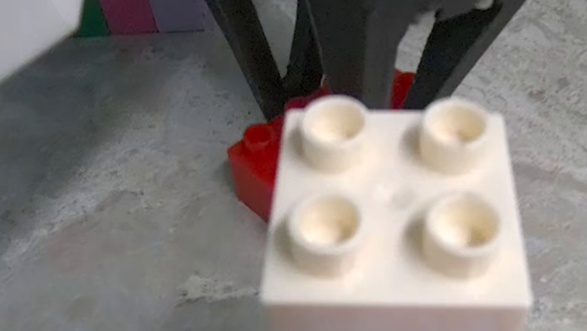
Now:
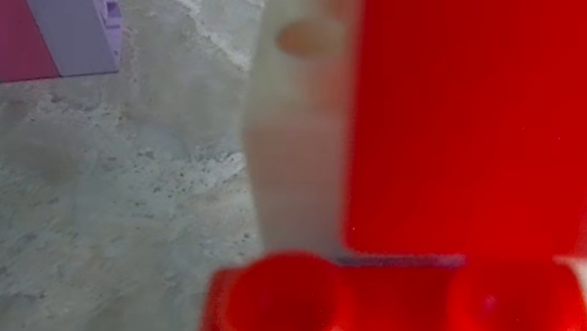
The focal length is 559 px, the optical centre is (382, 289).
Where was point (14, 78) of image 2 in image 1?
[123, 31]
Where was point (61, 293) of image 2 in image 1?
[156, 193]
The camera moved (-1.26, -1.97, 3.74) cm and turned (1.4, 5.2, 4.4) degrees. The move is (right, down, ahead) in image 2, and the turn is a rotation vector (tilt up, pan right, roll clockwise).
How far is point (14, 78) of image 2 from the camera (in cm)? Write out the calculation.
Match in image 1: (123, 31)
Lens distortion: small, but non-square pixels can throw off triangulation
Depth ≈ 18.4 cm
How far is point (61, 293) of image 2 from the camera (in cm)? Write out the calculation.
Match in image 1: (156, 193)
Lens distortion: small, but non-square pixels can throw off triangulation
Depth ≈ 14.0 cm
